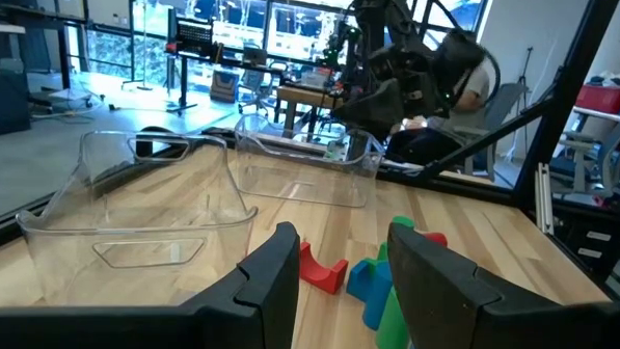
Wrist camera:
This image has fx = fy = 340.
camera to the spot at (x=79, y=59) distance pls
Estimated at 412.6 centimetres.
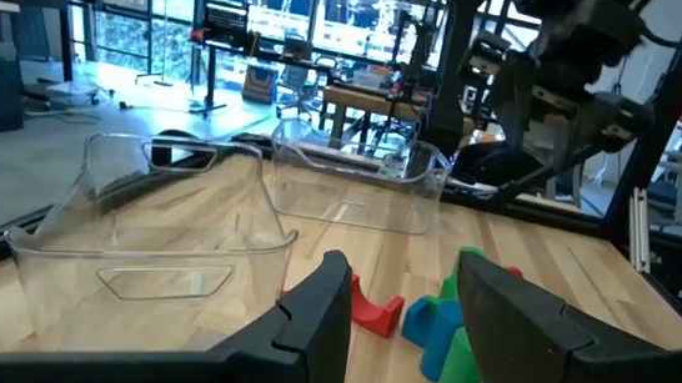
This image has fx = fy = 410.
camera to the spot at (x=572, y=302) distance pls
Estimated at 45.9 centimetres.
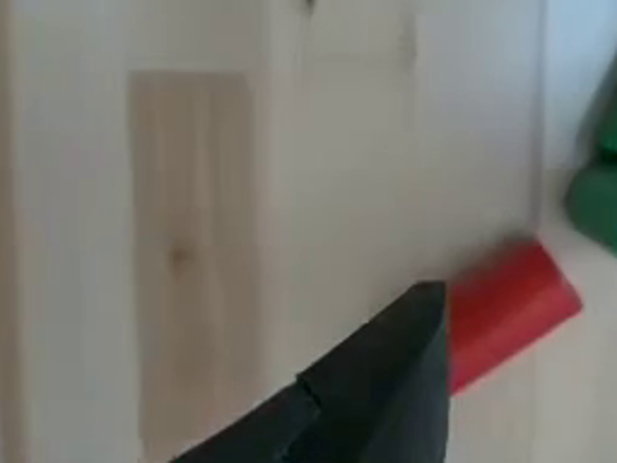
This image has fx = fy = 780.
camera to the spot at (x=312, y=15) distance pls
Estimated at 25.1 centimetres.
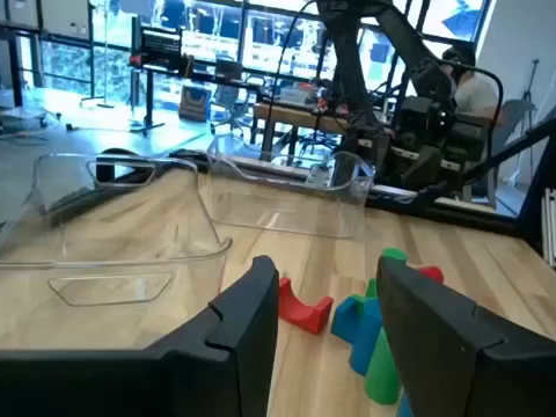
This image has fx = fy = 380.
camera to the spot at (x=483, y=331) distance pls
Estimated at 6.2 centimetres.
